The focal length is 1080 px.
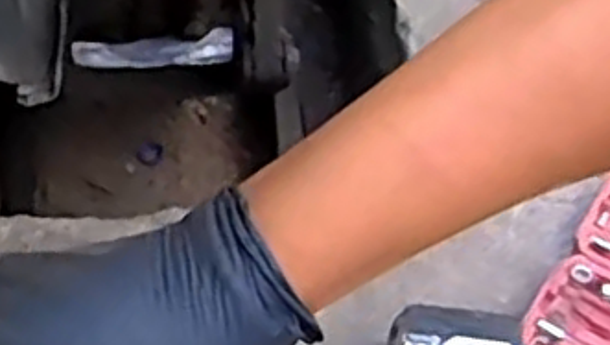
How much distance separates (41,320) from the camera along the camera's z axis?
335mm

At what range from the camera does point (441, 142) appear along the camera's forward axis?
0.353 m

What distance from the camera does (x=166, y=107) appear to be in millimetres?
1945

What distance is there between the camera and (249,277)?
0.348m

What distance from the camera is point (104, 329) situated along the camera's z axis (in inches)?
13.27

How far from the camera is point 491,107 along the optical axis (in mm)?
350

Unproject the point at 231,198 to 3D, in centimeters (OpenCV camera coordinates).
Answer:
(-2.5, 0.9, 37.0)

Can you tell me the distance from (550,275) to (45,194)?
951 millimetres

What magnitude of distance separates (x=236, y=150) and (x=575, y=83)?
63.56 inches

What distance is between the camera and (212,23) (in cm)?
212.3

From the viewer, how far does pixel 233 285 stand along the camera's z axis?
34.6 centimetres

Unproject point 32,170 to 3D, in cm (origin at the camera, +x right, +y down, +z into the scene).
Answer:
(-46.1, -0.4, 180.3)

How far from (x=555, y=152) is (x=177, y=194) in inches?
62.09

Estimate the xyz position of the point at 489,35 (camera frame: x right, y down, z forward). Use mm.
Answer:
(57, -42, 356)

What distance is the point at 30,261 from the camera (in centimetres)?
34.6
